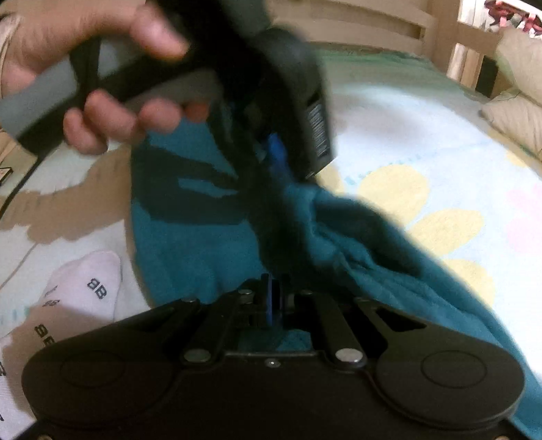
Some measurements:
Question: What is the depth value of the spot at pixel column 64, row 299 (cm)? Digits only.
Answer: 15.0

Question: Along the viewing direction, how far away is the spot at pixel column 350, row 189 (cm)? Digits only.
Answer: 24.4

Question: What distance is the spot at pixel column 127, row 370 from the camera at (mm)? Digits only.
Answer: 47

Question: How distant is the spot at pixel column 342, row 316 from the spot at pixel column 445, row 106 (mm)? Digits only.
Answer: 645

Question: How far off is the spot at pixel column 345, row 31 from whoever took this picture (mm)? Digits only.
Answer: 650

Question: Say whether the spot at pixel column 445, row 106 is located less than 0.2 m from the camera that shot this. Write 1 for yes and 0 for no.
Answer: 0

